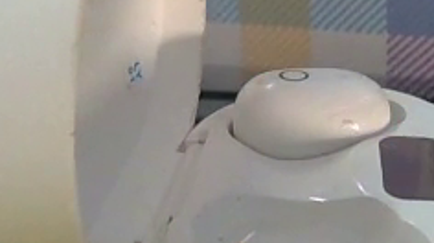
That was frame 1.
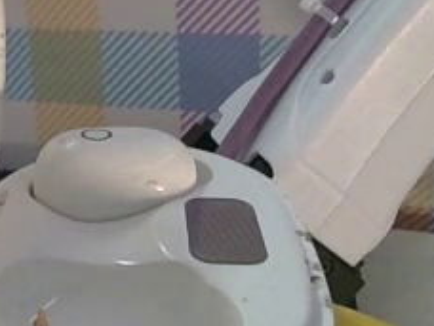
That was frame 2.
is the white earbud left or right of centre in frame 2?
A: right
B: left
B
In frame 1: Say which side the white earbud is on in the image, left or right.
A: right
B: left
A
